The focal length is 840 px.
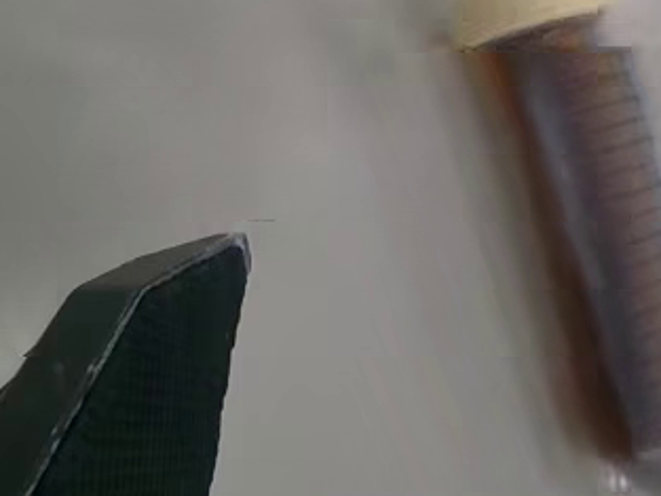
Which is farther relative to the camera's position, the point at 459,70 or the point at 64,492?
the point at 459,70

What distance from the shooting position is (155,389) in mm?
78

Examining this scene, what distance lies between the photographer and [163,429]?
8.0 centimetres

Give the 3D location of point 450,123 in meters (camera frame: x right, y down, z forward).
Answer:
(0.026, -0.027, 0.176)

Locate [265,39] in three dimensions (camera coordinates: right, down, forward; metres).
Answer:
(-0.012, -0.040, 0.162)

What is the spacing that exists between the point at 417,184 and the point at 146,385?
0.343ft

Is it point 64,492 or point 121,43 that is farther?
point 121,43

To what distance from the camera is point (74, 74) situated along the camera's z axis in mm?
151

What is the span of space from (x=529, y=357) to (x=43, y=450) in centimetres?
13.2

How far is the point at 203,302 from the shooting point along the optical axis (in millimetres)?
91

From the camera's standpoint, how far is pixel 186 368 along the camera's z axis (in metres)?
0.09

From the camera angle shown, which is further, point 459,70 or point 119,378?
point 459,70

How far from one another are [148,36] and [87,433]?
0.337ft

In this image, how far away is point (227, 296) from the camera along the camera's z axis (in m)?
0.10

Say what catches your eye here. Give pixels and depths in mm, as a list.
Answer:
- tube (600, 264): 165 mm

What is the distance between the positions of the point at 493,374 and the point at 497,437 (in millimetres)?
13

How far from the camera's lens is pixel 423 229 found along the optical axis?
173 mm

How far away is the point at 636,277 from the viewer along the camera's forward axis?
16.5cm
